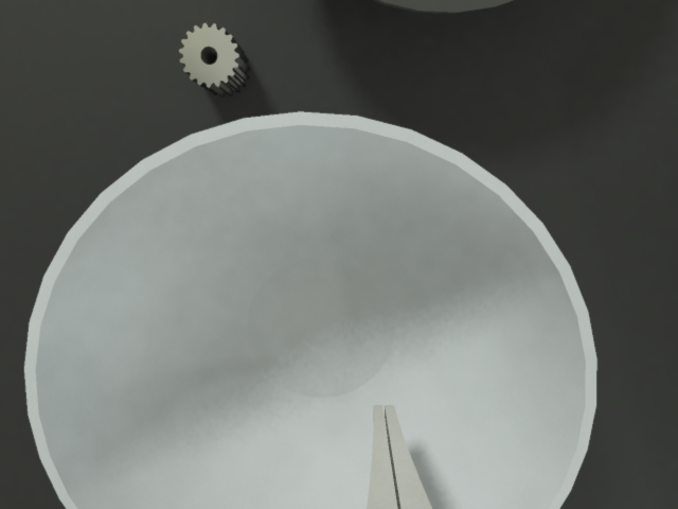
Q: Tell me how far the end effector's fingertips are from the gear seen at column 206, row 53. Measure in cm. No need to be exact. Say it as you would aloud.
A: Fourteen centimetres.
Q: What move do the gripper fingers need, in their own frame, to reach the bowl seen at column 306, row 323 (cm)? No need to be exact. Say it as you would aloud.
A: Three centimetres to the left, two centimetres up, three centimetres forward.
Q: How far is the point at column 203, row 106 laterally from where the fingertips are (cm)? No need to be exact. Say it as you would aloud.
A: Seven centimetres to the left.
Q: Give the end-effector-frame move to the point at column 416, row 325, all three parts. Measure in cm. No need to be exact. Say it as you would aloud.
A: Two centimetres to the right, two centimetres up, three centimetres forward.
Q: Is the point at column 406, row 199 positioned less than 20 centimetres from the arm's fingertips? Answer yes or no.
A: Yes.
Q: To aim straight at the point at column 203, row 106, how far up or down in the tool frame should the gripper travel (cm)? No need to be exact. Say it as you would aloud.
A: Ten centimetres up.
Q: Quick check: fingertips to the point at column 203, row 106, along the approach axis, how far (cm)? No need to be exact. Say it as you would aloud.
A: Four centimetres.
